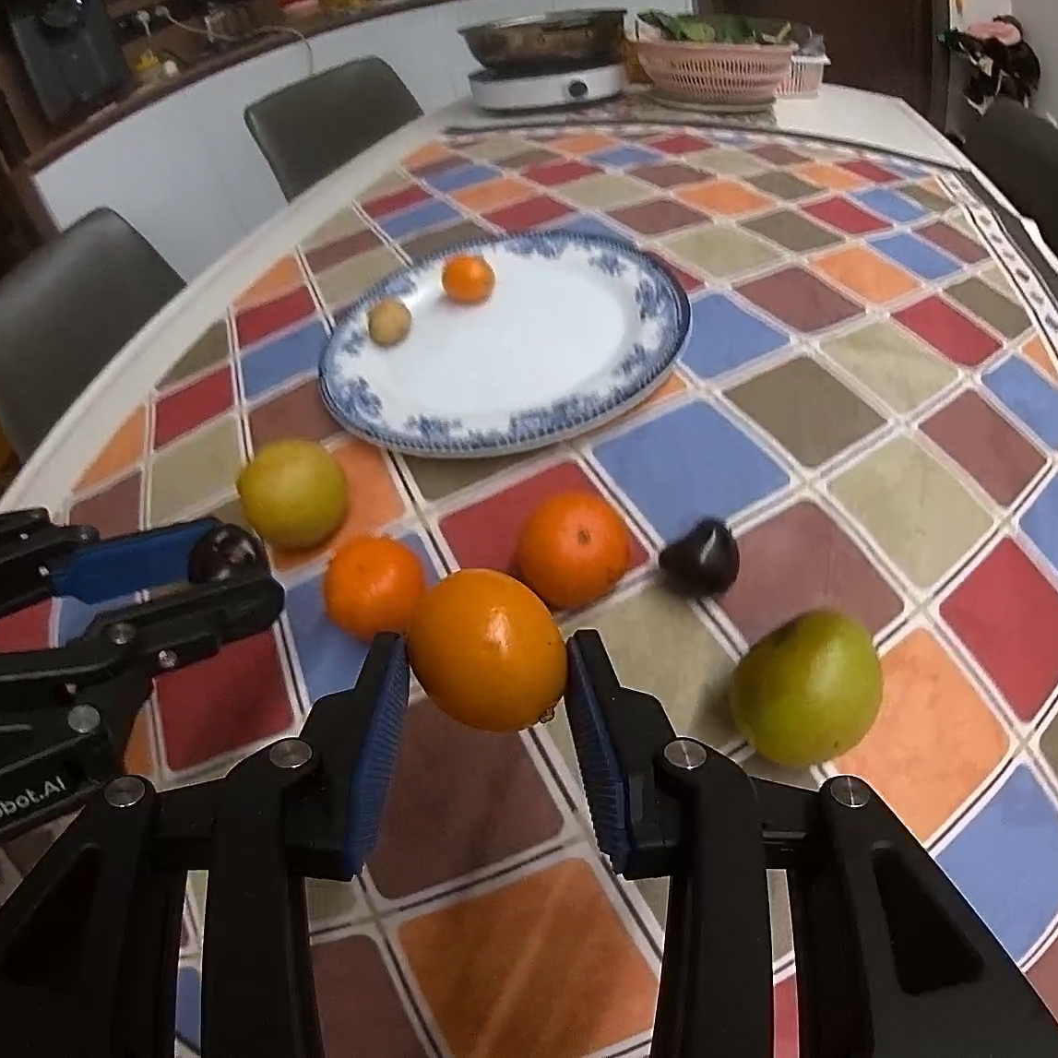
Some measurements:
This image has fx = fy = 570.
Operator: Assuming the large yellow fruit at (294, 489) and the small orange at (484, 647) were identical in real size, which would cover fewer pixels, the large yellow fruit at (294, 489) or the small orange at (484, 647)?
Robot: the large yellow fruit
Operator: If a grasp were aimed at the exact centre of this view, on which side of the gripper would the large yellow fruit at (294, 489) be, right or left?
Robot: left
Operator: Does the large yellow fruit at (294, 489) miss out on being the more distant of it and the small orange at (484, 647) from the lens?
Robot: no
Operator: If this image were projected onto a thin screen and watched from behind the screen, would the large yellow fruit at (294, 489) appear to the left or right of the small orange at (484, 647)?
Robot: right
